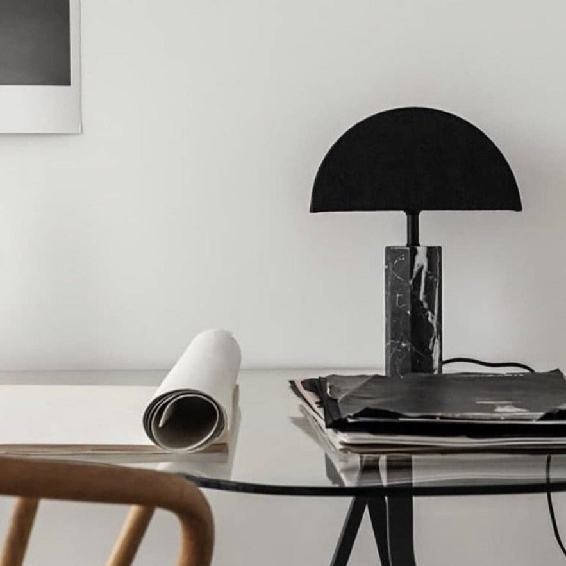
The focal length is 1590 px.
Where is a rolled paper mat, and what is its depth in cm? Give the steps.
Pixel: (196, 396)
Endpoints: (168, 450), (228, 332)
Apparent size = sqrt((228 - 168)^2 + (450 - 332)^2) = 132 px
Physical size ≈ 17.0 cm
Distance from the camera = focal length * physical size / apparent size = 1590 * 17.0 / 132 = 204.8 cm
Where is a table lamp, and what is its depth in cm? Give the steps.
Pixel: (414, 186)
Endpoints: (412, 371), (416, 108)
Apparent size = sqrt((416 - 412)^2 + (371 - 108)^2) = 263 px
Physical size ≈ 40.5 cm
Distance from the camera = focal length * physical size / apparent size = 1590 * 40.5 / 263 = 244.8 cm
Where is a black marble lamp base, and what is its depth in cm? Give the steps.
Pixel: (413, 309)
Endpoints: (412, 371), (413, 245)
Apparent size = sqrt((413 - 412)^2 + (371 - 245)^2) = 126 px
Physical size ≈ 19.3 cm
Distance from the camera = focal length * physical size / apparent size = 1590 * 19.3 / 126 = 243.5 cm
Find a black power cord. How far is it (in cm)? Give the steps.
Pixel: (488, 363)
Endpoints: (443, 359), (534, 370)
Apparent size = sqrt((534 - 443)^2 + (370 - 359)^2) = 92 px
Physical size ≈ 15.2 cm
Distance from the camera = focal length * physical size / apparent size = 1590 * 15.2 / 92 = 262.7 cm
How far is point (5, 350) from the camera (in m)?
2.677
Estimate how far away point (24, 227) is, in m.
2.666
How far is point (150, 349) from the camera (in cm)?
268.0
